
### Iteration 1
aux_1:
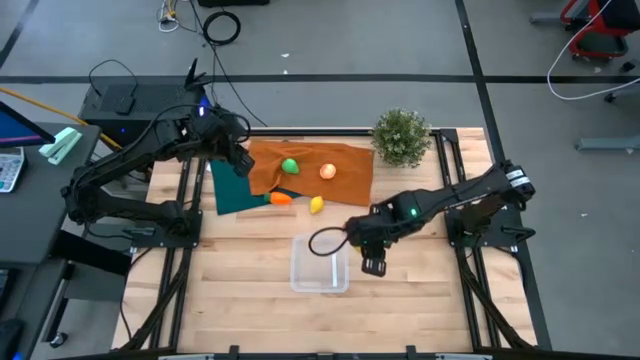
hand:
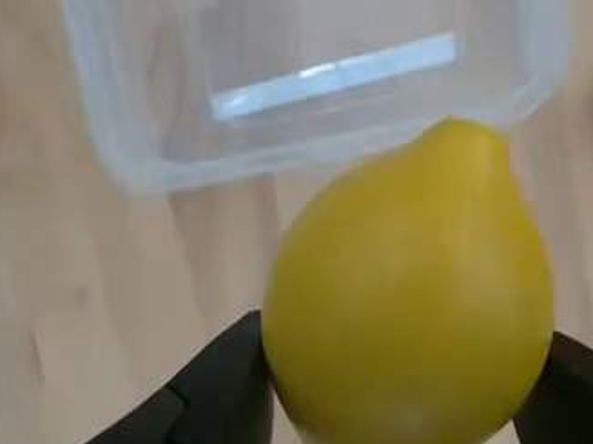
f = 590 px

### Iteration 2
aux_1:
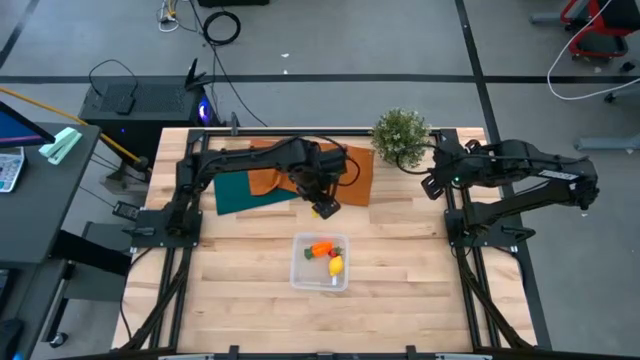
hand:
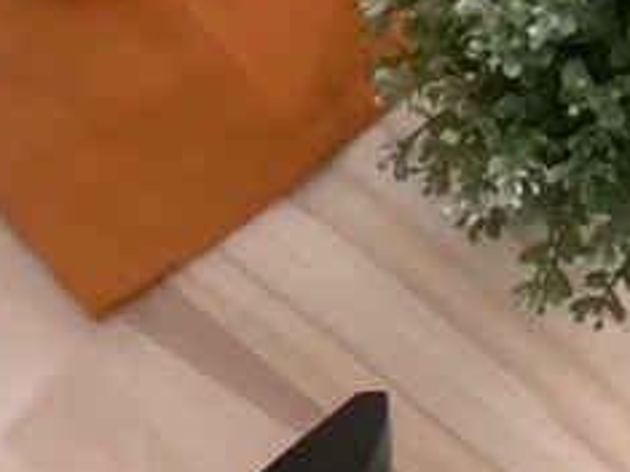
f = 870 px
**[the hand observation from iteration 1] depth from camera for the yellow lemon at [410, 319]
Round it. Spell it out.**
Three inches

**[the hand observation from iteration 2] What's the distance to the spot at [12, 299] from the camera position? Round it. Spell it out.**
Fifteen inches

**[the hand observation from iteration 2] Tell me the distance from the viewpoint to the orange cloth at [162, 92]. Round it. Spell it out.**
Sixteen inches

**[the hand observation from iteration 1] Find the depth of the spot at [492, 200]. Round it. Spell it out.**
Three inches

